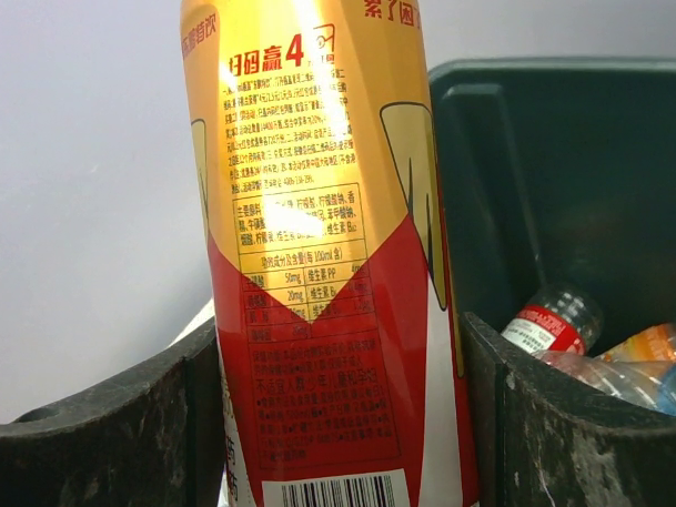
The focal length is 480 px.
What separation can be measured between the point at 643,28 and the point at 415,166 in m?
0.286

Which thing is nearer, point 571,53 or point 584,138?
point 584,138

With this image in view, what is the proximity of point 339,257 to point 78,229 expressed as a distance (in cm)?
66.4

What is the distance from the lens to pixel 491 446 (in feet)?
0.336

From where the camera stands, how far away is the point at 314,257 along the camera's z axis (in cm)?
10.0

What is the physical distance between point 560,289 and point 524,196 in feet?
0.330

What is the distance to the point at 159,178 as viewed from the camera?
0.719 meters

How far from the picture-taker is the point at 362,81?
103mm

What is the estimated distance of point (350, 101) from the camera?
102 mm

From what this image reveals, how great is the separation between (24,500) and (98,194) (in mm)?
683

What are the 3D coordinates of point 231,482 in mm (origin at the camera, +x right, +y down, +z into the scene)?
(-24, 51, 108)

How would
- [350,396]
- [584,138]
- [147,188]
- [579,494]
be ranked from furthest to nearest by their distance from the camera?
1. [147,188]
2. [584,138]
3. [350,396]
4. [579,494]

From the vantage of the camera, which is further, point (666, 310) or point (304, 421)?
point (666, 310)

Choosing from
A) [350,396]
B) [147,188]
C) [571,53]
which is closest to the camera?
[350,396]

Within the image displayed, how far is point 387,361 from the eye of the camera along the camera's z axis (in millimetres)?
99

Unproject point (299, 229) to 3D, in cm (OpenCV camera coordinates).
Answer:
(-0.8, -0.5, 10.1)

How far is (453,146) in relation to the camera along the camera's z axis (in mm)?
325

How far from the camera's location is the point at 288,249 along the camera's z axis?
0.101m

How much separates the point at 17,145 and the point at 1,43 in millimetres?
111

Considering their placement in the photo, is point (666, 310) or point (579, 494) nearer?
point (579, 494)

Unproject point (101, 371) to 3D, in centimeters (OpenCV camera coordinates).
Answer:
(-35.8, 17.9, 74.9)

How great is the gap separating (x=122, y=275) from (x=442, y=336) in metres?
0.706

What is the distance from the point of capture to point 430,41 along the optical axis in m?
0.423
